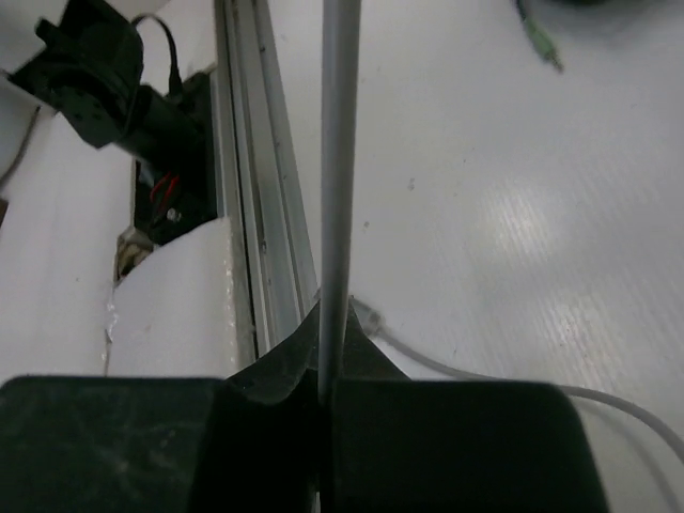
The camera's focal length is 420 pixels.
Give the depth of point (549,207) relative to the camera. 230 mm or so.
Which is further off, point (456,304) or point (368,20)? Point (368,20) is farther.
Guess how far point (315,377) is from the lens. It's about 79 mm away.
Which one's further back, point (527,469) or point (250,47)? I'd go with point (250,47).
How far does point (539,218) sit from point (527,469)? About 224 mm, straight-line.
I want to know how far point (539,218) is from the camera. About 231 mm.
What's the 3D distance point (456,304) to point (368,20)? ~270 mm
